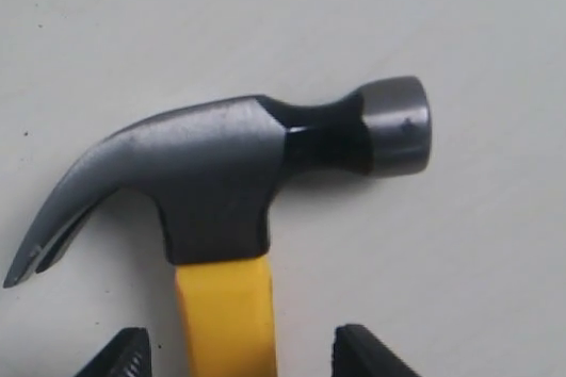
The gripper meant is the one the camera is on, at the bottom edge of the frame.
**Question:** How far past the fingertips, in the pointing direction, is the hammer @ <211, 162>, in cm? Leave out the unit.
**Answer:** 1.8

